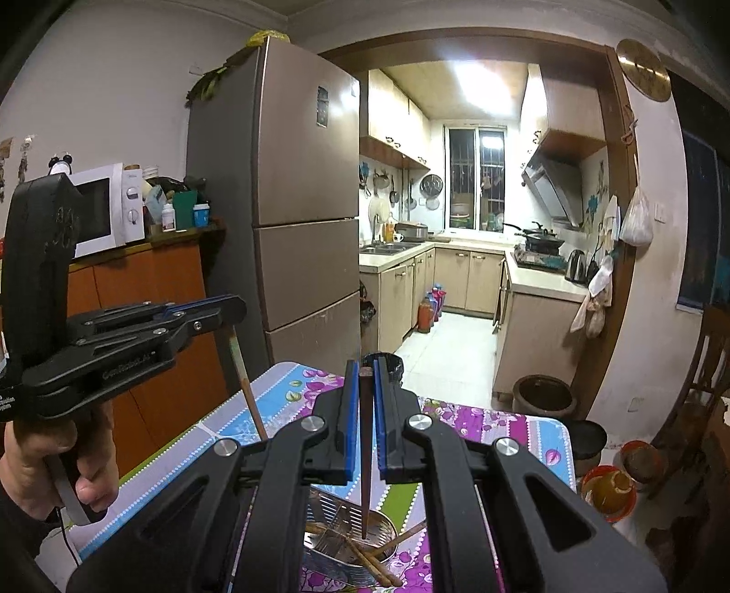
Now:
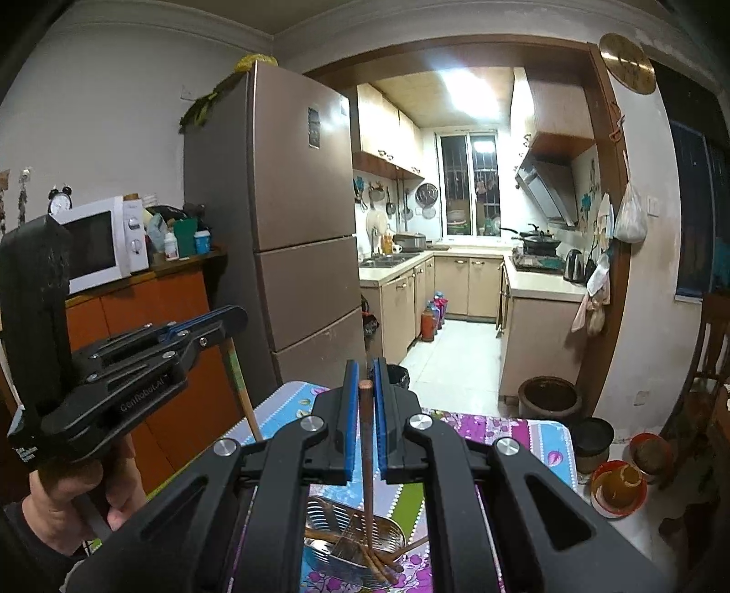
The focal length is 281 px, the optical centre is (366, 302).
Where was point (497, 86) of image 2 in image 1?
[510, 81]
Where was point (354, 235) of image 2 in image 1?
[356, 218]
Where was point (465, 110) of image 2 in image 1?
[476, 104]
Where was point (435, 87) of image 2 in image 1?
[448, 78]
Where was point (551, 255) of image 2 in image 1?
[554, 254]
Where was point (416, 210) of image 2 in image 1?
[420, 200]
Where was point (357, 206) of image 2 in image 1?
[361, 192]
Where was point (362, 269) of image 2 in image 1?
[361, 255]
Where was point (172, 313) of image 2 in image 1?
[165, 285]
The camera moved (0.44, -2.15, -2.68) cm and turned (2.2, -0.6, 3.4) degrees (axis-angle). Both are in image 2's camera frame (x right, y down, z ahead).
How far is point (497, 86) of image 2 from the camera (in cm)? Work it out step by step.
Same point in image 1: (510, 81)
Lens distortion: too large to triangulate
Estimated depth ~ 159.8 cm
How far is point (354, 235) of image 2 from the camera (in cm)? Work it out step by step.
Same point in image 1: (356, 218)
Lens distortion: small
Without the rotation = (356, 218) rotated by (-2.2, 0.6, -3.4) degrees = (354, 230)
Parallax in y = 230 - 235 = -5 px, too small to triangulate
Estimated depth ~ 125.3 cm
